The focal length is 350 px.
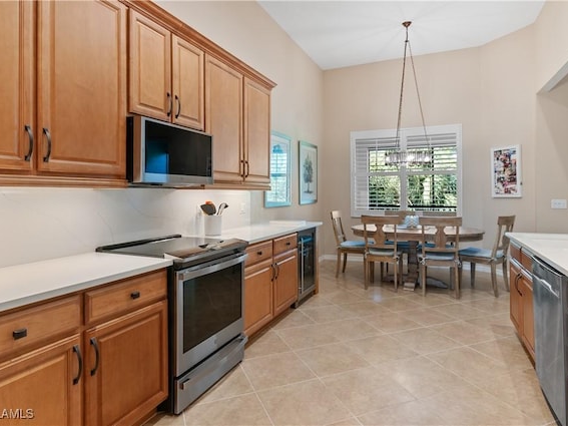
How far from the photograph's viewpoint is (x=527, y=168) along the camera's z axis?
198 inches

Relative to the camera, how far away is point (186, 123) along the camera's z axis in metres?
2.55

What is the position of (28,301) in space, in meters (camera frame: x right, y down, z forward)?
(-0.93, 0.32, 1.28)

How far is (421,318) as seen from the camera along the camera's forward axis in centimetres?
359

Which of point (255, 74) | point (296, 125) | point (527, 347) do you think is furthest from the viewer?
point (296, 125)

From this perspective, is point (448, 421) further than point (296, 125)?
No

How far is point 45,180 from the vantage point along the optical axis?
1.64 m

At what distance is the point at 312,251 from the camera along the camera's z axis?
4163mm

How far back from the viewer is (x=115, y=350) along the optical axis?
65.5 inches

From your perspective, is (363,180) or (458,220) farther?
(363,180)

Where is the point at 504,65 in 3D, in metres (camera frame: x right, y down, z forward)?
(3.26, -2.18, 5.19)

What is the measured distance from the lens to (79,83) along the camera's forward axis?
1787 millimetres

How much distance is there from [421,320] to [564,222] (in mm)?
2539

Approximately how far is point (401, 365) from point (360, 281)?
2.47 meters

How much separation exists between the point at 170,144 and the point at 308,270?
234 centimetres

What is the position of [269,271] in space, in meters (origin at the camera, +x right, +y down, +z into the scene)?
(-0.13, 0.52, 3.18)

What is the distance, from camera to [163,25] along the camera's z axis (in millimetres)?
2322

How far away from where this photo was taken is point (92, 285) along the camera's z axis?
1525 mm

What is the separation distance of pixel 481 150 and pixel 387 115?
1615mm

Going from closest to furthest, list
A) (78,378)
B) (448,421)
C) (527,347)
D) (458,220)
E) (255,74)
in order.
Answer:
(78,378) → (448,421) → (527,347) → (255,74) → (458,220)

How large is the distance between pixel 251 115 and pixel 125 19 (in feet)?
4.99

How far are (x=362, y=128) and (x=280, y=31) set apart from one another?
2.26 meters

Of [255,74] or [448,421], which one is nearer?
[448,421]
